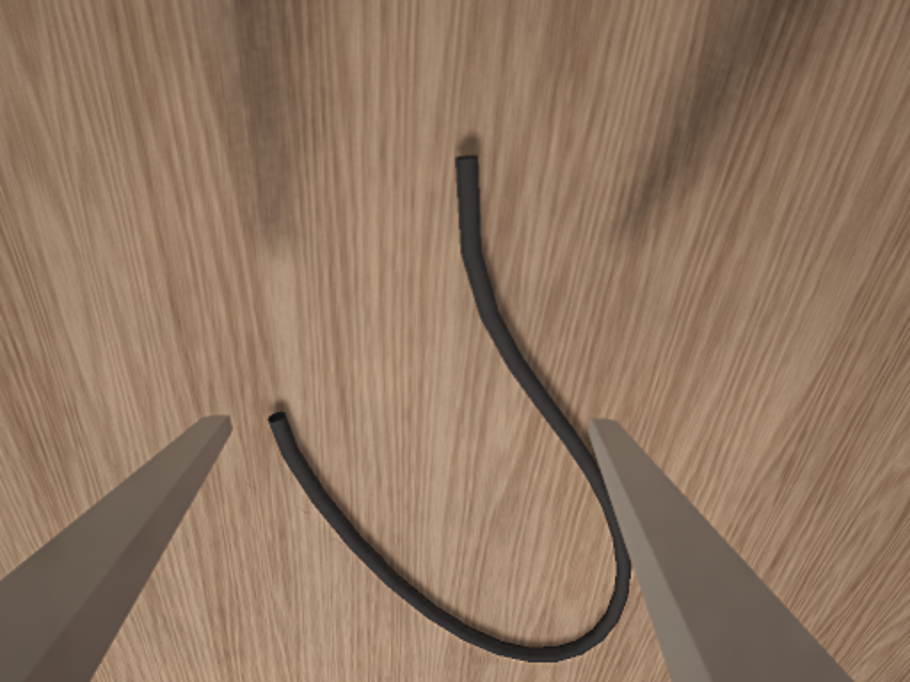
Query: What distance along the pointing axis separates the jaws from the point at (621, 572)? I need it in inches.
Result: Approximately 1.4 in.
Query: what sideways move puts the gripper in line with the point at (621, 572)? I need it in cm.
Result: 7.6 cm to the right.
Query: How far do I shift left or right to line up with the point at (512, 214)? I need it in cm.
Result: 2.6 cm to the right.
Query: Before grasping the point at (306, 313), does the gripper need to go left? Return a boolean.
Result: True
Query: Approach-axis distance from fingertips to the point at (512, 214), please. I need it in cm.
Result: Approximately 4.0 cm.
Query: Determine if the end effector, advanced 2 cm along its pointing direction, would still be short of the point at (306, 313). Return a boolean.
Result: True
